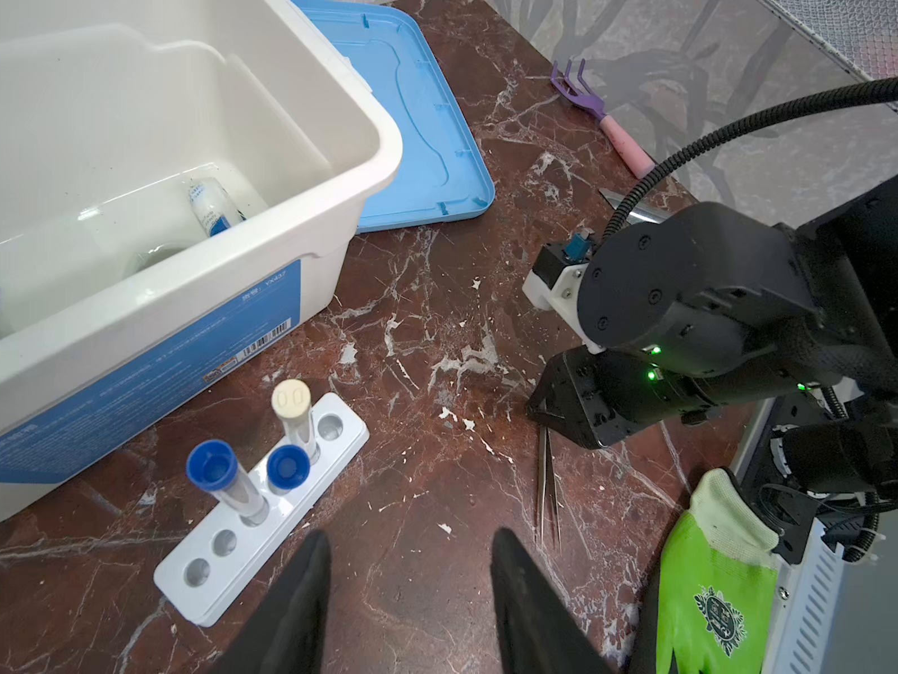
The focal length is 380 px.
lateral delta fingertips to the metal tweezers at 546,478
Give it in meters.
Answer: 0.125 m right
Tell me whether the white plastic bin at 56,115 is left or right of the end effector.
Answer: Left
With 0.078 m more along my pointing direction, would I still be short of the metal tweezers at 546,478? Answer yes or no.
Answer: Yes
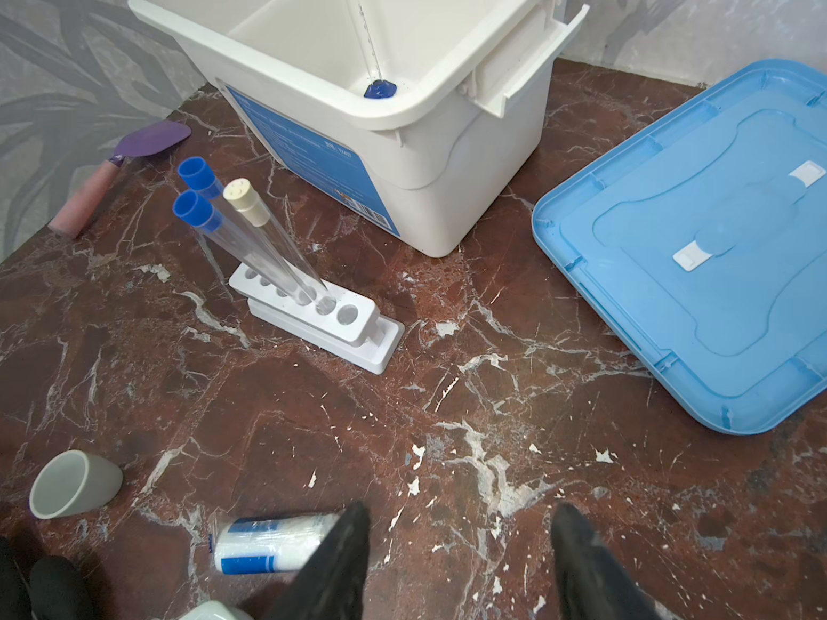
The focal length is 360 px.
lateral delta fingertips to the white bin at 417,156
Give it in meters.
Answer: 0.022 m left
Tell me whether the blue lid at 193,170 is left or right of the end effector.
Answer: Left
With 0.3 m more along my pointing direction, would I still be short of the white bin at 417,156? Answer yes or no.
Answer: No
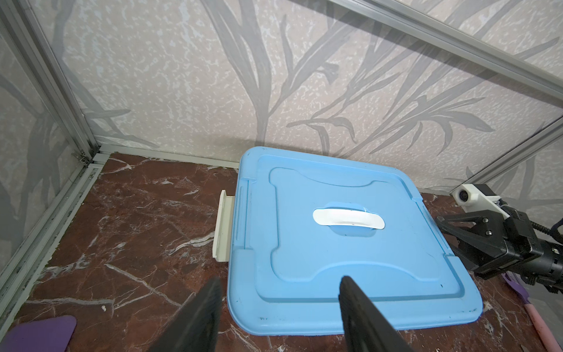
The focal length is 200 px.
lateral delta fingertips to the blue lid at 294,253
Give it in meters.
Answer: 0.019 m right
With 0.2 m more along my pointing direction, would I still be short of the blue lid at 294,253? Answer yes or no.
Answer: No
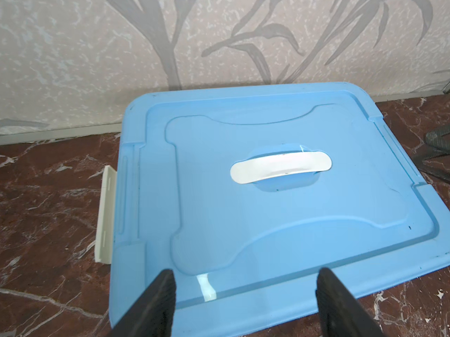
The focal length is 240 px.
lateral delta fingertips to the blue lid at 246,240
Give it in meters.
Answer: 0.002 m right
With 0.2 m more along my pointing direction, would I still be short of the blue lid at 246,240? Answer yes or no.
Answer: No
